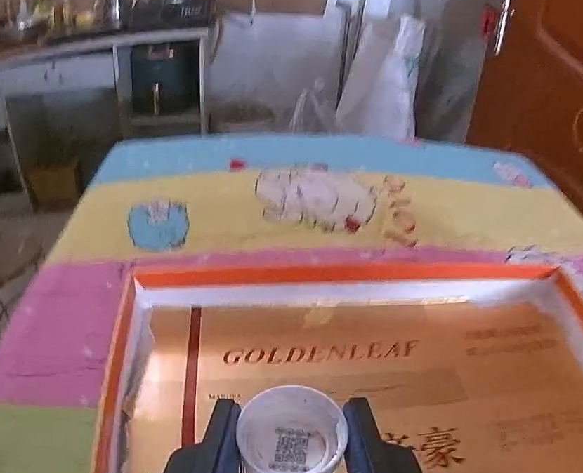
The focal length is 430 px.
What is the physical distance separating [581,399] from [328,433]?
0.212m

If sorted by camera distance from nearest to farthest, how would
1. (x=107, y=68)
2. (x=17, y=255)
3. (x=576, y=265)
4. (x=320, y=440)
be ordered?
(x=320, y=440)
(x=576, y=265)
(x=17, y=255)
(x=107, y=68)

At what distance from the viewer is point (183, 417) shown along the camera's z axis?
0.198 meters

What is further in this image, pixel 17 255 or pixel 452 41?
pixel 452 41

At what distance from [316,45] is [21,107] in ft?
4.407

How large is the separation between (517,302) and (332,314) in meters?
0.141

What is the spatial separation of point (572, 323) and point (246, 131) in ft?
5.487

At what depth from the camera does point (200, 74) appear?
5.001 ft

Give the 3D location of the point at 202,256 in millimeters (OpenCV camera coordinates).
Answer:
(-65, 14, 314)

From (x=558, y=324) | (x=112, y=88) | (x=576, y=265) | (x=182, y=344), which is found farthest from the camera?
(x=112, y=88)

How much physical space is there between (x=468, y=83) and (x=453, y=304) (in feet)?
4.598

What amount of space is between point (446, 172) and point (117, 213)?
34.6cm

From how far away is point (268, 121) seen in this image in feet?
6.255

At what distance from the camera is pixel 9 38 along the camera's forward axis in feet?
4.436

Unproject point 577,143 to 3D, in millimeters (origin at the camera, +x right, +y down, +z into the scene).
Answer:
(537, -198, 679)

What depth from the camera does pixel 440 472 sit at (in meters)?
0.178

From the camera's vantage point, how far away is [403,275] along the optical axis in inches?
10.52

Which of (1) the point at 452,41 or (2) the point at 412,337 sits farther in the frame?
(1) the point at 452,41

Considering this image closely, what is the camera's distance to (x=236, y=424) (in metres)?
0.107

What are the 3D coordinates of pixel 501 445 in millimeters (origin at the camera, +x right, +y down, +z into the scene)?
(113, 108, 191)

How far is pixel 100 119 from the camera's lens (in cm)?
168.8

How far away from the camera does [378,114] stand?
4.696 ft

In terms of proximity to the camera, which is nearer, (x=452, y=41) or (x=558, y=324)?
(x=558, y=324)
